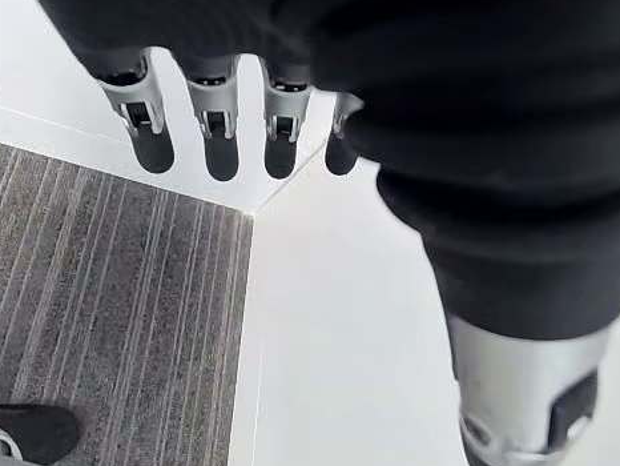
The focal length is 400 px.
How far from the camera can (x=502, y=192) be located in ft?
0.179

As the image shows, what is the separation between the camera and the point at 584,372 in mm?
67

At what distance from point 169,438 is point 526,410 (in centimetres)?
60.5

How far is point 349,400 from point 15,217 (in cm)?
50.5

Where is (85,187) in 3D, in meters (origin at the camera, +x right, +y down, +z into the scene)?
(-0.338, -0.071, 0.615)

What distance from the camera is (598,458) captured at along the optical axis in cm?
17.8

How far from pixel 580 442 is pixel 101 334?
56.4 cm

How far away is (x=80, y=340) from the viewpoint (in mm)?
556

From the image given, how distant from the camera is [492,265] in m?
0.060

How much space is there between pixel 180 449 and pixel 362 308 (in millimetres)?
367

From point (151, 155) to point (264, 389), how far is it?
0.462 meters

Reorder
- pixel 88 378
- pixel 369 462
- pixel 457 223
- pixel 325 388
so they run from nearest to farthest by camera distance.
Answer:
pixel 457 223 < pixel 369 462 < pixel 325 388 < pixel 88 378

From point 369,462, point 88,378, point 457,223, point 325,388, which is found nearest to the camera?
point 457,223

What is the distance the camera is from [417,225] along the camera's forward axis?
0.216ft

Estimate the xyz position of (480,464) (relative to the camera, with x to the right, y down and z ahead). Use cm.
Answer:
(3.7, 5.0, 9.0)

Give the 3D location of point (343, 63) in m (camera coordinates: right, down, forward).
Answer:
(0.005, -0.025, 0.059)

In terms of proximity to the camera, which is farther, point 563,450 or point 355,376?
point 355,376

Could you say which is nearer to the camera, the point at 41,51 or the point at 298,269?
the point at 41,51

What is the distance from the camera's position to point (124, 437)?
54.8cm

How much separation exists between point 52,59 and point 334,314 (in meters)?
0.391

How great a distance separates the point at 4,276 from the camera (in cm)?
53.7

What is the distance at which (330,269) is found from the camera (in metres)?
0.479

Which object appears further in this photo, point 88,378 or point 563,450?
point 88,378
